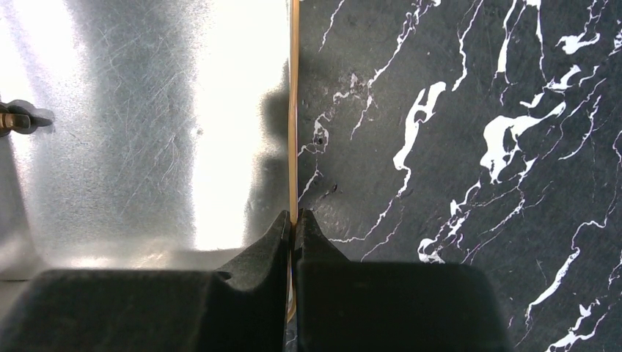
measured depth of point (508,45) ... 6.6 inches.
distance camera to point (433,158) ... 7.2 inches.
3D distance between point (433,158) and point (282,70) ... 3.9 inches.
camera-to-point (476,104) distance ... 6.9 inches.
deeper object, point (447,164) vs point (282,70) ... Point (447,164).
